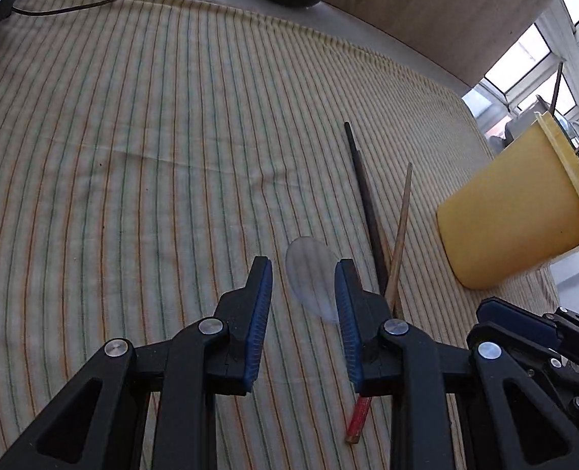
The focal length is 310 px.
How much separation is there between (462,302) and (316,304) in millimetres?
152

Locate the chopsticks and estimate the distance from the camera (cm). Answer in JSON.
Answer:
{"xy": [371, 223], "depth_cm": 22.1}

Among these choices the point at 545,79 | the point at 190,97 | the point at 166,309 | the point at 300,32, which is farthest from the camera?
the point at 545,79

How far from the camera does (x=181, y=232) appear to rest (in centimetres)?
15.2

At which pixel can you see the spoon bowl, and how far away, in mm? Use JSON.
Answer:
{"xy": [311, 270], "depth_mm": 182}

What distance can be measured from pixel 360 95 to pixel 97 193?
27.9 cm

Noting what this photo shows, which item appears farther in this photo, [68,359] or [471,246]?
[471,246]

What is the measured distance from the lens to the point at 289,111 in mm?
237

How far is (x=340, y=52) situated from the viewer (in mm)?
337

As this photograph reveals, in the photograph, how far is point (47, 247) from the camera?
11.3 centimetres

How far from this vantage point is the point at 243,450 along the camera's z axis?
0.119 m

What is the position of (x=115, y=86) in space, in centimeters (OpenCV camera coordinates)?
(-11.4, -9.1, 16.3)

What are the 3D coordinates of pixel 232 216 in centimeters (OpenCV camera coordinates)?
(-3.1, -1.0, 17.1)

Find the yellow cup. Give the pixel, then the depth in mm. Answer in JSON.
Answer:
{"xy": [518, 213], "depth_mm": 189}

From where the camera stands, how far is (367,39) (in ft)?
1.433

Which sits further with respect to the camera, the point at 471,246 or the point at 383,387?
the point at 471,246

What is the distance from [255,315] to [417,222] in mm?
204

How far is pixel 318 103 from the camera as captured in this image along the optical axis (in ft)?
0.860

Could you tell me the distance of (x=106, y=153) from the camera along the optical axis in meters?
0.145

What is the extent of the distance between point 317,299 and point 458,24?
698 millimetres
